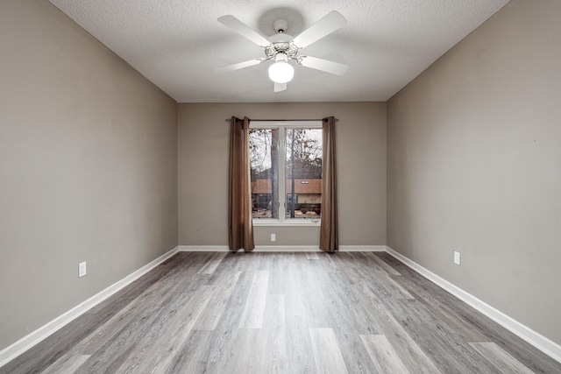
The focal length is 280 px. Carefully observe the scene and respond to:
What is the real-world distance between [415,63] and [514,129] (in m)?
1.52

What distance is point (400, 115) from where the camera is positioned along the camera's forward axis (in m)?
4.12

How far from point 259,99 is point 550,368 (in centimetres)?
429

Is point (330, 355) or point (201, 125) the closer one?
point (330, 355)

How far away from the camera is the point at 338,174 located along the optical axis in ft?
15.2

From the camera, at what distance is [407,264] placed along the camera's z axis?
3.80m

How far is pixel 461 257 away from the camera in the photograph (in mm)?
2709

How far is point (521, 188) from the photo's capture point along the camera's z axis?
2035 millimetres

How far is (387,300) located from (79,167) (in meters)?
3.06

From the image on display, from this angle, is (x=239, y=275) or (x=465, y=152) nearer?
(x=465, y=152)

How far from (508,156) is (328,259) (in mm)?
2597

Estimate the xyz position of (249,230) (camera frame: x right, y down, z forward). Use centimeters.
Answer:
(-51, 72, 452)

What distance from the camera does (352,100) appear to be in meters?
4.57

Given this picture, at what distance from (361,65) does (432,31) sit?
84 centimetres

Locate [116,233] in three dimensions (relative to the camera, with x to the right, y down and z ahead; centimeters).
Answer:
(-176, 50, 295)

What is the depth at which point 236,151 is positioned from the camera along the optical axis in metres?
4.57

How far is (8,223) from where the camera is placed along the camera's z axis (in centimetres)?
179

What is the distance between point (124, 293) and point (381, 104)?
4.53 meters

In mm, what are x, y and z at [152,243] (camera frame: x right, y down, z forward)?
(-1752, 765, 3758)

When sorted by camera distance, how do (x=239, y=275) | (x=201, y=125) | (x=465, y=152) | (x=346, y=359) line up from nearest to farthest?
(x=346, y=359), (x=465, y=152), (x=239, y=275), (x=201, y=125)

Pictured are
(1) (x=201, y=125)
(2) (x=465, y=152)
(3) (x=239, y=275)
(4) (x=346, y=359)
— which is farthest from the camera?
(1) (x=201, y=125)

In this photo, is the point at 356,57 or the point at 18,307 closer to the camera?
the point at 18,307

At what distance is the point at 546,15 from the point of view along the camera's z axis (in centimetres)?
183
